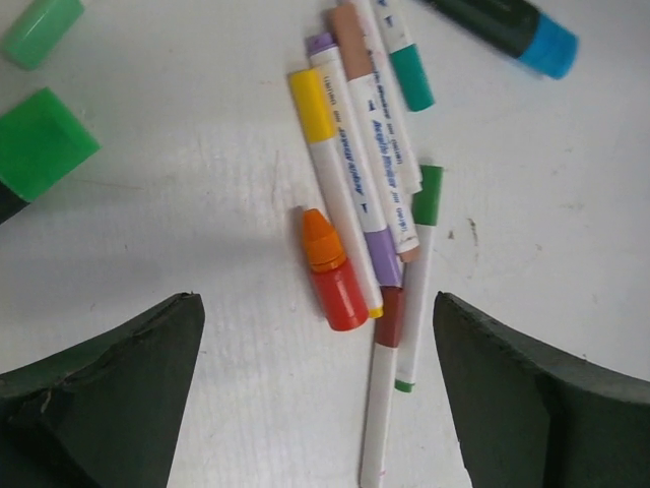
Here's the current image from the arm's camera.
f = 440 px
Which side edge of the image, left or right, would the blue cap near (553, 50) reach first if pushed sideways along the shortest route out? right
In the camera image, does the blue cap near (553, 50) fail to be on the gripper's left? yes
